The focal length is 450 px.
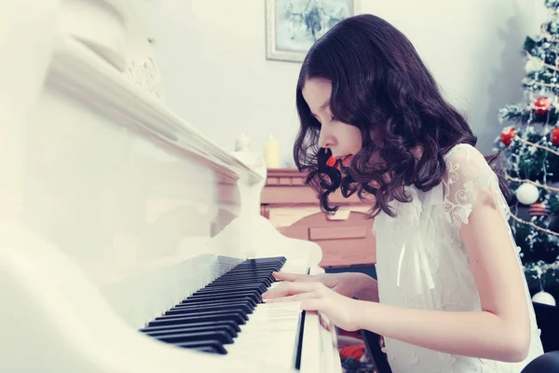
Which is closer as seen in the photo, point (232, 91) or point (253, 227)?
point (253, 227)

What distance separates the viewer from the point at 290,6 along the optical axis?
8.54ft

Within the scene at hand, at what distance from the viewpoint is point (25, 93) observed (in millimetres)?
253

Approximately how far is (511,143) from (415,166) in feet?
6.14

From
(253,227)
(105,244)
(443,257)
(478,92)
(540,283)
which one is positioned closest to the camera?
(105,244)

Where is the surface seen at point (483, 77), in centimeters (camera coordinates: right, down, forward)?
(138, -74, 304)

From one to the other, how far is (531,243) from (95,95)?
8.34 ft

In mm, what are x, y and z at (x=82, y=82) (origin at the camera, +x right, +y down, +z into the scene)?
(-170, -90, 387)

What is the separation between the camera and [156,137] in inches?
24.8

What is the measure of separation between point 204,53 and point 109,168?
2.12 metres

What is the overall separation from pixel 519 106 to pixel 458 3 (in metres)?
0.90

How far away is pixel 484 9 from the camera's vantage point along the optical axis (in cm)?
305

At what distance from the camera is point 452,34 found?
9.78 ft

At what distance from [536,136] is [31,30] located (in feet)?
8.87

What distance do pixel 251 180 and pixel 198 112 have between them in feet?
3.81

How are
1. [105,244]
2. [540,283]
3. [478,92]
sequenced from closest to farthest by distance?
1. [105,244]
2. [540,283]
3. [478,92]

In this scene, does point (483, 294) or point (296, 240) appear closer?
point (483, 294)

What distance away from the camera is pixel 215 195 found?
1.02m

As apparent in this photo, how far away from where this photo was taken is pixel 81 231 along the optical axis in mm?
440

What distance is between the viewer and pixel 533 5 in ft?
10.1

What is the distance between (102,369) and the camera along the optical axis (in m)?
0.23

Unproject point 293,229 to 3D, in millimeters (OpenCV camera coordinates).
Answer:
(67, 200, 2072)

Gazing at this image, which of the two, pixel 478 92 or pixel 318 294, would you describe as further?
pixel 478 92
